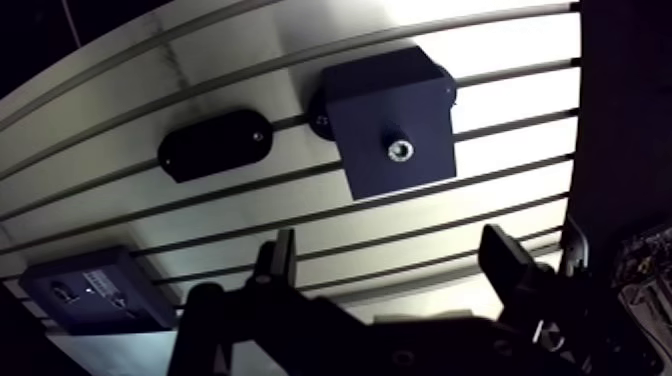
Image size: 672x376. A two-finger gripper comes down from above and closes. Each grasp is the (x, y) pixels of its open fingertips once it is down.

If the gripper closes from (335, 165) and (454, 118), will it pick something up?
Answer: Yes

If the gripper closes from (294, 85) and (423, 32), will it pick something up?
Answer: No

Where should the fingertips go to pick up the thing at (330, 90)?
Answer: [[327, 142], [454, 112]]

